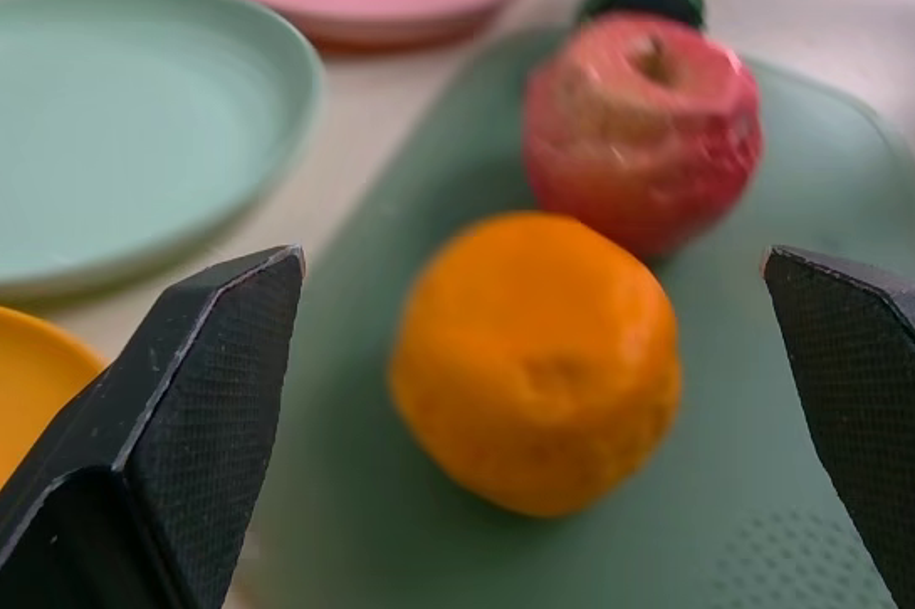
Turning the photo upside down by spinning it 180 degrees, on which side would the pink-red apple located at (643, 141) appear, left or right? Left
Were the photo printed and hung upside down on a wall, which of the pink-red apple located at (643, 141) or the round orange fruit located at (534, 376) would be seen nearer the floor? The pink-red apple
